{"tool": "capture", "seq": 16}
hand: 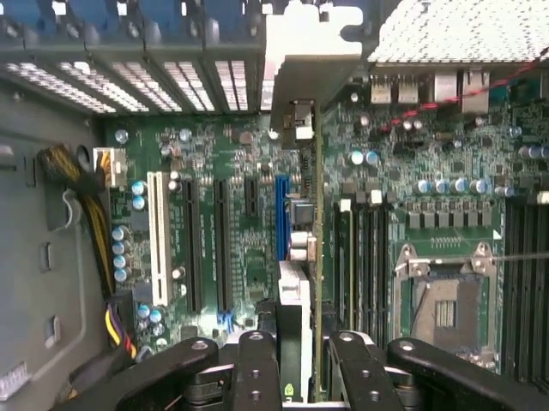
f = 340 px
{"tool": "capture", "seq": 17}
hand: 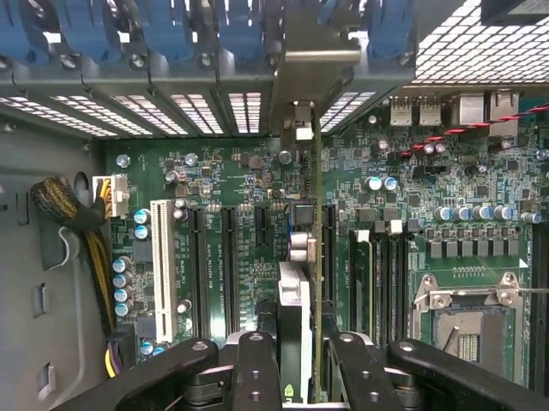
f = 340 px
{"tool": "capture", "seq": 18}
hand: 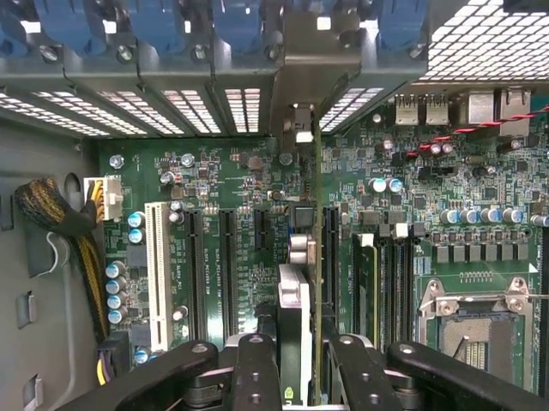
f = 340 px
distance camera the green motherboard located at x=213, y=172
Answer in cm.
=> 20.3
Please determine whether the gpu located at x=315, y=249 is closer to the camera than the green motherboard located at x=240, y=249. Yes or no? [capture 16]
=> Yes
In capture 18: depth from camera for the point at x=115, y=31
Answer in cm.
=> 8.8
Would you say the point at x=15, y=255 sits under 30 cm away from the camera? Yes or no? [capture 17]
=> Yes
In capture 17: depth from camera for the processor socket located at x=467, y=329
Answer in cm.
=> 22.3
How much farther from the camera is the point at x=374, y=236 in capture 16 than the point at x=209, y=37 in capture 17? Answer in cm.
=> 13.6
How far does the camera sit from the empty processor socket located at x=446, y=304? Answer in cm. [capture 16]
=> 24.1
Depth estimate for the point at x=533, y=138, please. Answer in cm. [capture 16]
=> 23.8
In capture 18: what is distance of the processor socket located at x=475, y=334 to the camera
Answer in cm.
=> 21.5
